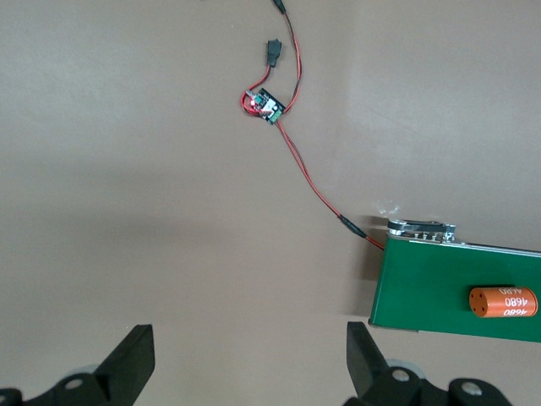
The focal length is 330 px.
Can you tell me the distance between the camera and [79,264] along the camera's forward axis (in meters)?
0.570

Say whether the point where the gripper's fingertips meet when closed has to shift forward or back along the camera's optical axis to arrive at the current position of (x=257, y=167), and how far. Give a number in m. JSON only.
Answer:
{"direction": "forward", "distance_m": 0.380}

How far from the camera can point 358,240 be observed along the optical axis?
0.575 metres

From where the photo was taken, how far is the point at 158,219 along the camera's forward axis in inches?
21.96

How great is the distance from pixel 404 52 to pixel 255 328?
0.534 metres

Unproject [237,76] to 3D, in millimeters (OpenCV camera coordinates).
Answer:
(-55, -205, 514)

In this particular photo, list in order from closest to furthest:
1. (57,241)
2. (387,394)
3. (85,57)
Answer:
(387,394) → (85,57) → (57,241)

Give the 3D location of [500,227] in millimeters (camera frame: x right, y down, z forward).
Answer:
(405, 38, 577)

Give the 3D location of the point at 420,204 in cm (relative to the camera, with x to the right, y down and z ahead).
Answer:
(25.5, -0.4, 56.4)

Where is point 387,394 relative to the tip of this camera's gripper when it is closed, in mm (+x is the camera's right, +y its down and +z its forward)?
(44, -7, -69)

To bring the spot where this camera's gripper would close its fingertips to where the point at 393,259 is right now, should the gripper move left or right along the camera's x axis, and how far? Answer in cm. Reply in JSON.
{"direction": "right", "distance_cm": 19.9}

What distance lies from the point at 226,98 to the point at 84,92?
0.223m

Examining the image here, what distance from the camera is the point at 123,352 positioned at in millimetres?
123

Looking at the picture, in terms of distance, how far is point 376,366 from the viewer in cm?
11.4

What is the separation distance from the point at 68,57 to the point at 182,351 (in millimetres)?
534

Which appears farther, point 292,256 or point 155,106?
point 292,256

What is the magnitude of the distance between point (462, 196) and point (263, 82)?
391 mm

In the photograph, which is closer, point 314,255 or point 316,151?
point 316,151

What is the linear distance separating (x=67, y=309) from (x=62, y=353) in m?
0.092

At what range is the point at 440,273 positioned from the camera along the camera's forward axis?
518 mm

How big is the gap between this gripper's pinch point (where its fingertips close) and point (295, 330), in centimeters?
47.6

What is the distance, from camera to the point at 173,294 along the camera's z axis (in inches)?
23.07

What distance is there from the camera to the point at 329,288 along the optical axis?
0.591 metres

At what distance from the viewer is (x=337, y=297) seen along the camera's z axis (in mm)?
596

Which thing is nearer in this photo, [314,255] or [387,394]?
[387,394]

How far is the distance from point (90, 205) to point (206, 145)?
22.4 cm

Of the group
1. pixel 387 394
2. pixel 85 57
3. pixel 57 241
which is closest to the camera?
pixel 387 394
